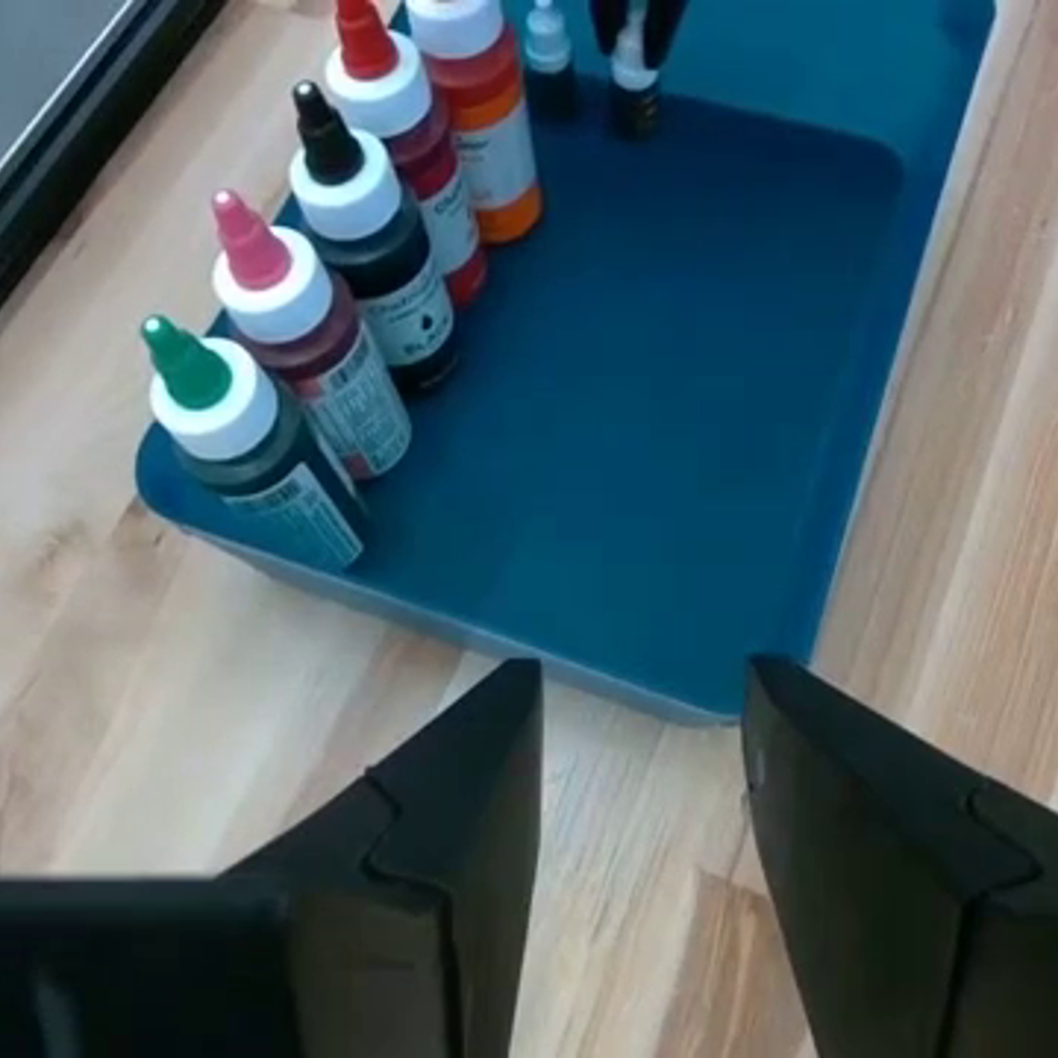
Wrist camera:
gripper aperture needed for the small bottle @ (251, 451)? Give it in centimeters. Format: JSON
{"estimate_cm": 3.0}

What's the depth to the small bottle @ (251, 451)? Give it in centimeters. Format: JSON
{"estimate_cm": 23.8}

